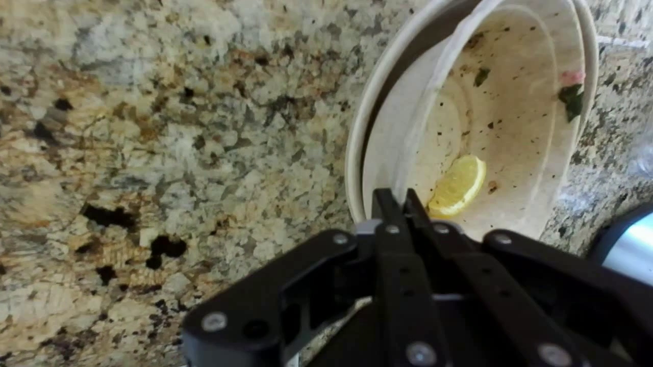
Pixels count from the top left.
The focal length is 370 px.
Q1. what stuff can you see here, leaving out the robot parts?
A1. nested off-white bowls, a lemon wedge, dark green food scraps, a speckled countertop

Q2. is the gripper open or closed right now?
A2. it looks closed, with its fingers close together.

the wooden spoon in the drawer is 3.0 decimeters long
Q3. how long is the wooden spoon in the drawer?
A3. the wooden spoon is 3.0 decimeters long.

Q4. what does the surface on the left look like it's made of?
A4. it looks like speckled stone, probably granite.

Q5. what is distance of point x=567, y=89 to the camera
A5. 25.1 centimeters

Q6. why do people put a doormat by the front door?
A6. so people can wipe the dirt off their shoes before coming in.

Q7. Where along the depth axis is the lemon wedge seen at x=459, y=185, counting from the camera?
A7. 27.2 centimeters

Q8. Distance from camera to point x=303, y=237: does it exceed 10 centimeters?
A8. yes

Q9. What's the distance to point x=560, y=246 from the camera position?
A9. 48.0 centimeters

